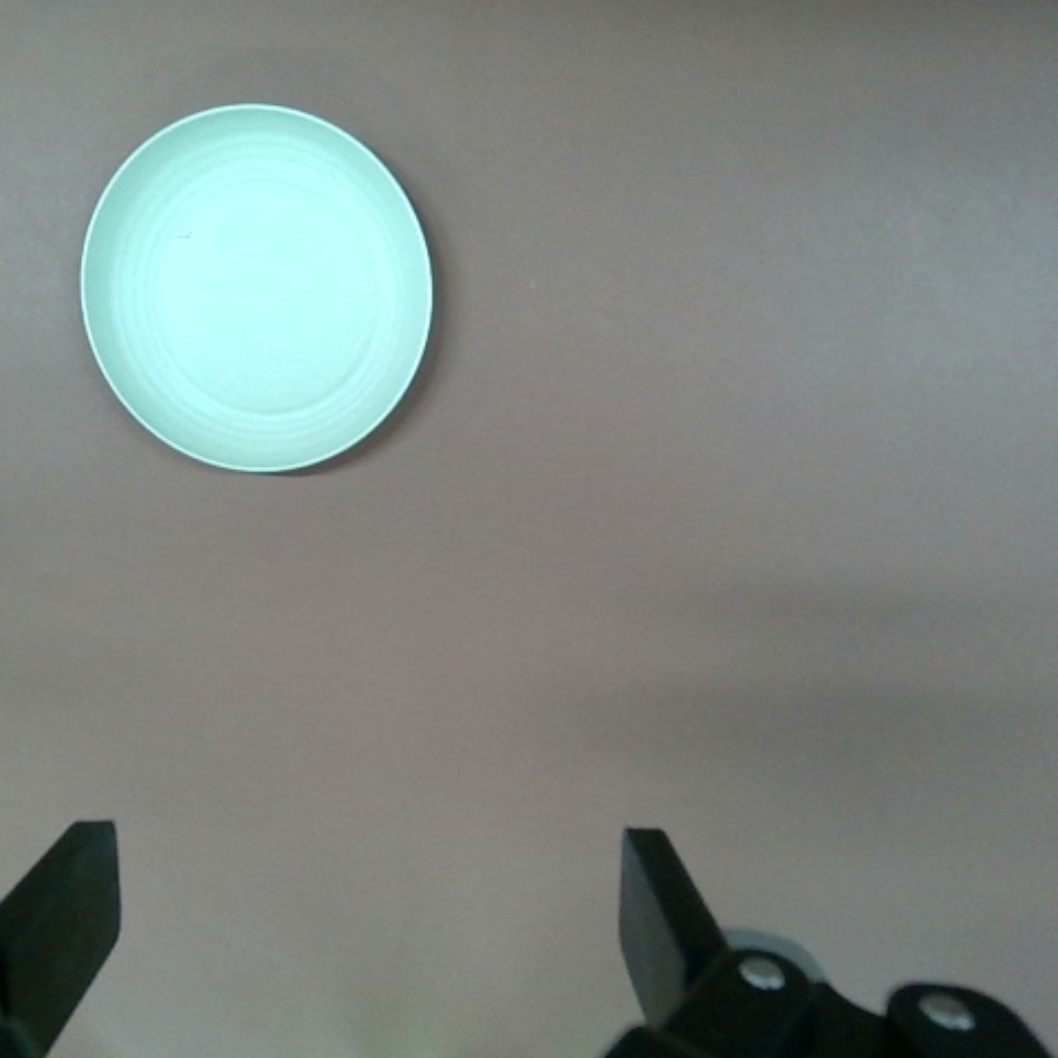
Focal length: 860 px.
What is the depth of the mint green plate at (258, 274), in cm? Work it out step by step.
Actual span ≈ 23.0 cm
Edge pixels: (256, 104), (256, 470)
Span in pixels = 470 - 104 = 366 px
Depth = focal length × actual span / span in pixels = 860 × 23.0 / 366 = 54.0 cm
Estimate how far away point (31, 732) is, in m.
0.634
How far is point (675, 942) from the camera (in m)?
0.113
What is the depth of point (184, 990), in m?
0.667
